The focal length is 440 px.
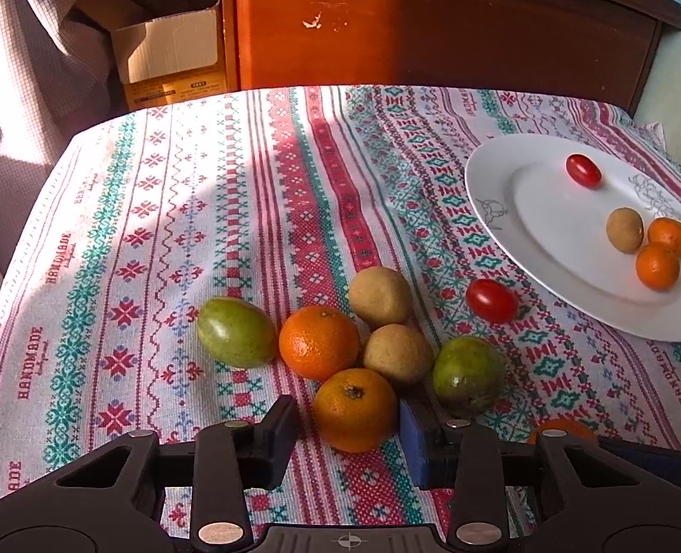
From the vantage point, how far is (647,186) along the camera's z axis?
29.4cm

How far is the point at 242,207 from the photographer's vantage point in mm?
258

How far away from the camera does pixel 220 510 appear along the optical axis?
6.5 cm

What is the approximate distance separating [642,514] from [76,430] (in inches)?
7.52

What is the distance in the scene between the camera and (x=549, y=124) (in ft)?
1.19

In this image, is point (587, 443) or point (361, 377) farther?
point (361, 377)

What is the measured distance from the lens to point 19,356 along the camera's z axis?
0.17 metres

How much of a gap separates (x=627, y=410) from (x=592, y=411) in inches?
0.86

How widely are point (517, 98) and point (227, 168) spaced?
0.28 metres

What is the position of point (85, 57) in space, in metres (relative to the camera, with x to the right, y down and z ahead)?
(-0.280, -0.244, 0.382)

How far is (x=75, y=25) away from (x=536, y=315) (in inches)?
20.27

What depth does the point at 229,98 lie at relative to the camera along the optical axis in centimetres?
32.7

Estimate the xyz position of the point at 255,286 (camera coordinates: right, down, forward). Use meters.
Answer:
(-0.042, 0.005, 0.215)

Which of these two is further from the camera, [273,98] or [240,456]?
[273,98]

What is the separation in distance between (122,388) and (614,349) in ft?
0.77

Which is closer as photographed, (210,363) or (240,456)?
(240,456)

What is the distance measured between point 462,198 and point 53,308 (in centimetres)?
25.1

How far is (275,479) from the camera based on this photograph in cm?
9.9

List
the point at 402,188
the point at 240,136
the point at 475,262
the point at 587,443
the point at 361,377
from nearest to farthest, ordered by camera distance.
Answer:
the point at 587,443 → the point at 361,377 → the point at 475,262 → the point at 402,188 → the point at 240,136

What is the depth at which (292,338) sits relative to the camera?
0.17m

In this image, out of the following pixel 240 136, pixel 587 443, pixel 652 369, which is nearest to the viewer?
pixel 587 443

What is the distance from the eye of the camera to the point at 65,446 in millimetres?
146

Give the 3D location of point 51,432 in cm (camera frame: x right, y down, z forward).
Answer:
(-12.4, 6.5, 15.0)
